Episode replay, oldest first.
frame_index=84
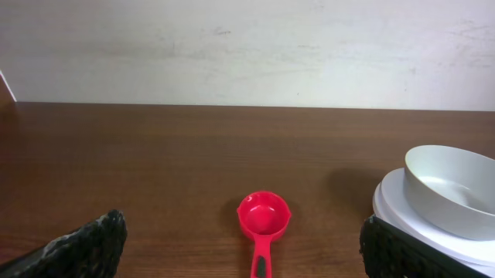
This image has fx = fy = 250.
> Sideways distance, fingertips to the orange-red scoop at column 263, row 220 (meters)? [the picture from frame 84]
right 0.019
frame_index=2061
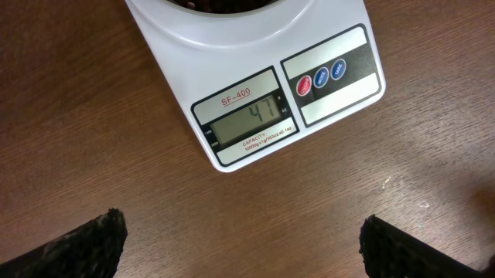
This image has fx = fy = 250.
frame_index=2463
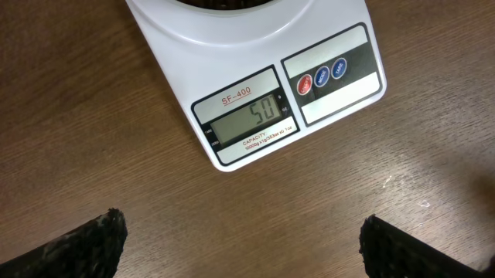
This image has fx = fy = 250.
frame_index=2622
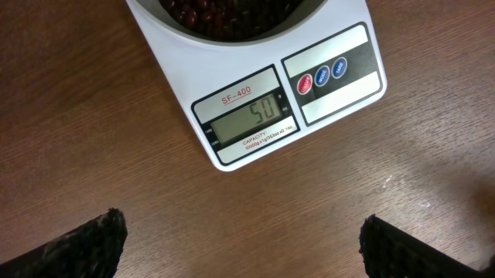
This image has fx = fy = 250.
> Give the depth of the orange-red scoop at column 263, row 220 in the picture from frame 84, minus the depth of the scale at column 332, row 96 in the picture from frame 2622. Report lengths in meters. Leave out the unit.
0.103
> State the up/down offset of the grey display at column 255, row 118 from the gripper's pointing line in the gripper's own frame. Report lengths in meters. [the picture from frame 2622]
up 0.003
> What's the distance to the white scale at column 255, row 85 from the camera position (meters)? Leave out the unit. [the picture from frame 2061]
0.184
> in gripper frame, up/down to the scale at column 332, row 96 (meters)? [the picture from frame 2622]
up 0.017
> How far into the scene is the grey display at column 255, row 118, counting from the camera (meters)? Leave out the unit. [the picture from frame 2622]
0.190
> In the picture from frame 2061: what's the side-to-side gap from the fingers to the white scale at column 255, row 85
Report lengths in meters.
right 0.006
